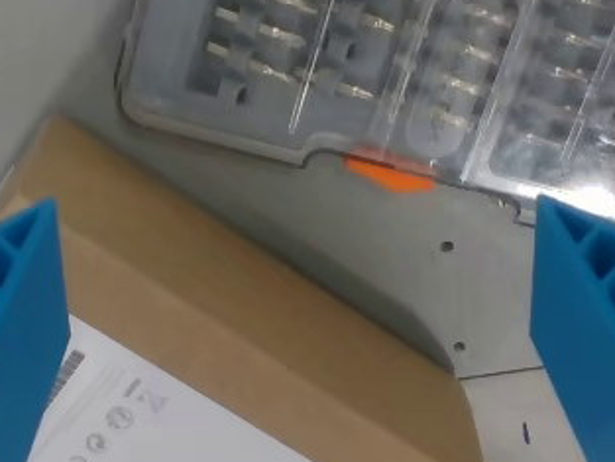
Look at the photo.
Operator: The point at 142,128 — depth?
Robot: Depth: 13.4 inches.
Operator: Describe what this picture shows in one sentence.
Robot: A wrist camera view between two blue gripper fingers, looking down at a grey surface with a brown cardboard box at lower left and a clear-lidded case of metal bits at the top.
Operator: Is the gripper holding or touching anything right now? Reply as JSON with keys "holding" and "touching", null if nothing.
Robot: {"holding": null, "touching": null}
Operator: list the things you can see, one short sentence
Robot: I can see a cardboard box with a white label, a clear case of metal bits with an orange tab, two blue gripper fingers and a grey surface with small holes.
